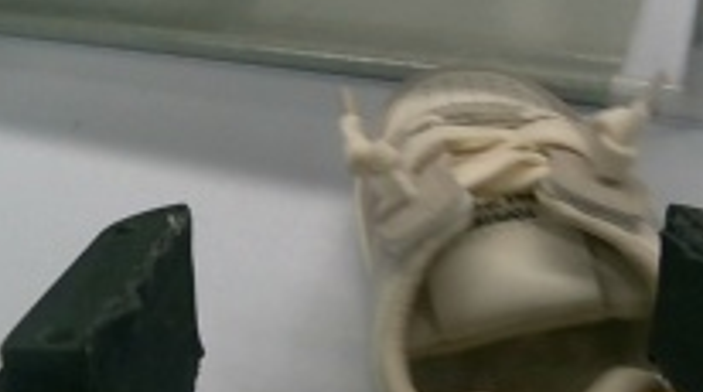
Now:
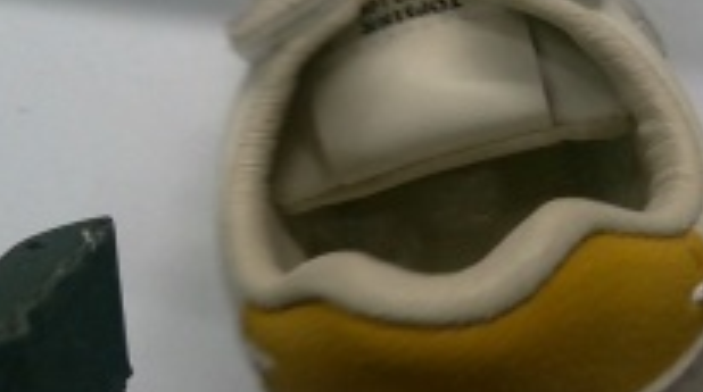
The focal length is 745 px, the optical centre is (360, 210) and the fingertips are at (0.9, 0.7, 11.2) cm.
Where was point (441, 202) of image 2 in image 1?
[508, 353]
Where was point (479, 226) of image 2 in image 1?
[538, 373]
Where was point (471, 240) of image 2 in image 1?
[535, 383]
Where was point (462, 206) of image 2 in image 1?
[524, 357]
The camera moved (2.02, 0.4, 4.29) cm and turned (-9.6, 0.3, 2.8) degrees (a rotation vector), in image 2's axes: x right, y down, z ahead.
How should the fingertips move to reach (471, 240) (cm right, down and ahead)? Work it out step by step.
Same point in image 1: (535, 383)
Lens distortion: small
Corrected for the turn = (535, 383) rotated by (9.6, -0.3, -2.8) degrees = (532, 247)
Shift in x = 532 - 471 = 61 px
Pixels from centre = 532 - 360 = 172 px
Depth = (focal length · move right - pixels from centre · move ahead) / shift = (745 · 2.02 - 172 · 4.29) / 61 = (1504.9 - 737.88) / 61 = 767.02 / 61 = 12.6 cm
Right of the camera = (x - centre x) · depth / focal length = (471 - 360) · 12.6 / 745 = 1.9 cm
Down from the camera = (y - centre y) · depth / focal length = (240 - 210) · 12.6 / 745 = 0.5 cm
From the fingertips = (right, down, depth) - fingertips = (1.9, 0.5, 12.6) - (0.9, 0.7, 11.2) = (1.0, -0.2, 1.4) cm
Between the fingers? maybe
